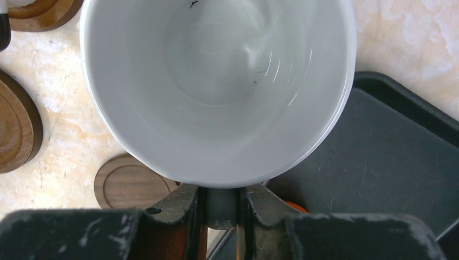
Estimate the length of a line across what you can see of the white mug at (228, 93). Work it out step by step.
Physical span ≈ 9.2 cm
Opposite edges: (90, 93), (348, 93)
Span in the image = 348 - 90 = 258 px
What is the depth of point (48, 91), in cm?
20.7
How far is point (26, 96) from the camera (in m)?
0.205
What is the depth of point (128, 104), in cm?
9.6
